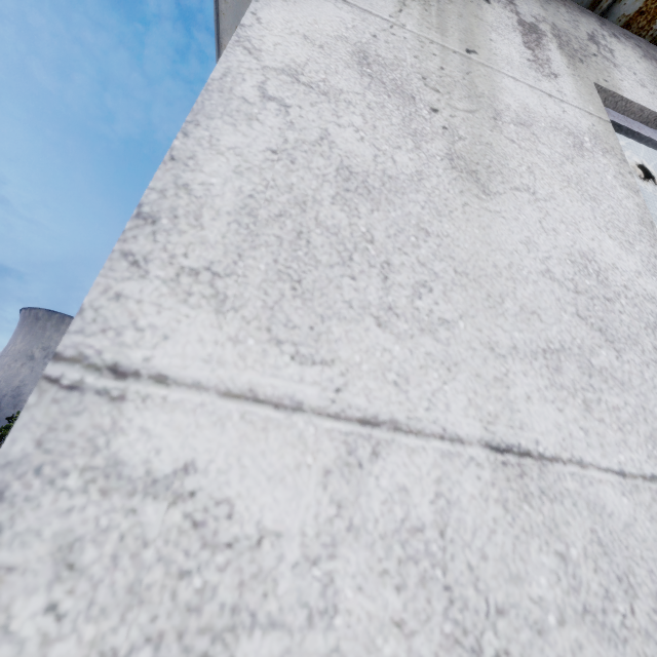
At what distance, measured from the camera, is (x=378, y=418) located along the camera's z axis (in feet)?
1.75

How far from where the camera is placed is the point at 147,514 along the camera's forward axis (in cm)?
40

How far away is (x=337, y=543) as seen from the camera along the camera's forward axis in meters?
0.44

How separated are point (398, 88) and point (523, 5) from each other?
1.36 metres

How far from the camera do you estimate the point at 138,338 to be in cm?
48

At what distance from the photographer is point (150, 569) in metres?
0.38

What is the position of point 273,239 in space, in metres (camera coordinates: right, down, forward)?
(-0.10, -0.17, 0.62)

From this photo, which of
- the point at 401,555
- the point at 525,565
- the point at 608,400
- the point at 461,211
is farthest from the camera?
the point at 461,211

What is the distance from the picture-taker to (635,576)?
55cm

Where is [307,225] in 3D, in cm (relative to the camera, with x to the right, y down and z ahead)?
(-4, -21, 66)

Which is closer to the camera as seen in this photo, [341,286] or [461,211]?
[341,286]

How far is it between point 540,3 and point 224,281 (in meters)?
2.42

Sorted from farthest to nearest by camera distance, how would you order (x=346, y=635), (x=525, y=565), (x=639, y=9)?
(x=639, y=9) > (x=525, y=565) > (x=346, y=635)

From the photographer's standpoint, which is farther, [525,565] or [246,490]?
[525,565]

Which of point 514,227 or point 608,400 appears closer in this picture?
point 608,400

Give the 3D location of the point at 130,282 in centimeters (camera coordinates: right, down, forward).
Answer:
(-31, -7, 51)

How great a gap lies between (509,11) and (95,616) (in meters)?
2.43

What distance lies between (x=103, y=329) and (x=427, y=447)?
20.8 inches

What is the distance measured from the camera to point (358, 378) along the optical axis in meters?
0.55

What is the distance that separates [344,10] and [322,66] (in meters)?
0.37

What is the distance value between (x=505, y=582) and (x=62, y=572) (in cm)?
58

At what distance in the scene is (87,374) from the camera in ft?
1.46

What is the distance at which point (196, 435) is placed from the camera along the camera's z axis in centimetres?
45
